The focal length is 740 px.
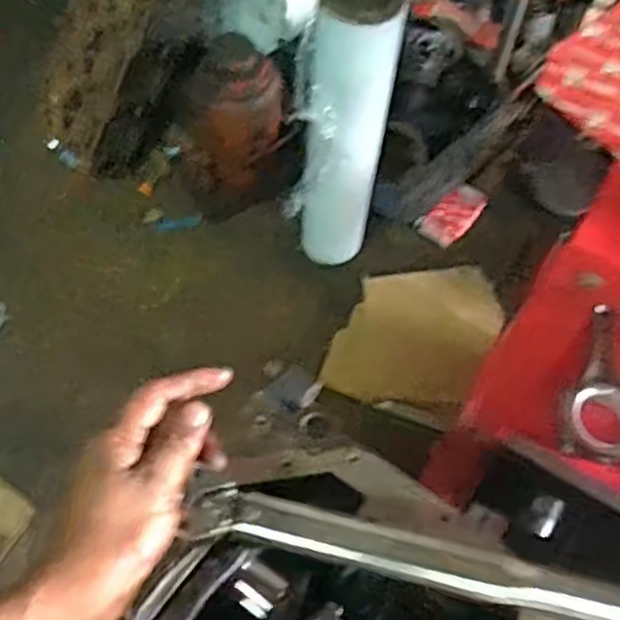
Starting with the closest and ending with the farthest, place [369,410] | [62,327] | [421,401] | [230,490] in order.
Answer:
[230,490] → [369,410] → [421,401] → [62,327]

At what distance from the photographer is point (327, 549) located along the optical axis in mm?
411

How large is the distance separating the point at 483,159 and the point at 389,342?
37.0 cm

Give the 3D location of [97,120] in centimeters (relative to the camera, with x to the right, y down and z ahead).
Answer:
(-37.1, -32.9, 128.3)

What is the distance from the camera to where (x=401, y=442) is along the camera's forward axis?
3.379 feet

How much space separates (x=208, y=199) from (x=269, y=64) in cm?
25.2

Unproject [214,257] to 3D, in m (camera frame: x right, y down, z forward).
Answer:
(-0.168, -0.092, 1.295)

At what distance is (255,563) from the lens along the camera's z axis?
0.48 metres

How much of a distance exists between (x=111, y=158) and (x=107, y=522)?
41.39 inches

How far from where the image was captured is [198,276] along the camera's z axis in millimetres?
1300

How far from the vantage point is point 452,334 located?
3.880 ft

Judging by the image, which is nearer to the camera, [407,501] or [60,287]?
[407,501]

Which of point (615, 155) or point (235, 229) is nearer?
point (615, 155)

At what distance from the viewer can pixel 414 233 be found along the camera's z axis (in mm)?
1337

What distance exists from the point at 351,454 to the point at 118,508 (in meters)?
0.17

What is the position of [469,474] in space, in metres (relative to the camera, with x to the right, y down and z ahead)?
(0.158, 0.163, 0.729)

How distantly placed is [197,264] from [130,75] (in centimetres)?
33.2

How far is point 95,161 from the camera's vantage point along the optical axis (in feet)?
4.33

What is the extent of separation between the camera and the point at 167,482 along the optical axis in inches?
15.13

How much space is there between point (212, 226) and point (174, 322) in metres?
0.18

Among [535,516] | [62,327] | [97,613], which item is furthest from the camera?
[62,327]

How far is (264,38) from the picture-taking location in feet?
4.28

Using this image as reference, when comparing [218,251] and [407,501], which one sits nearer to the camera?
[407,501]
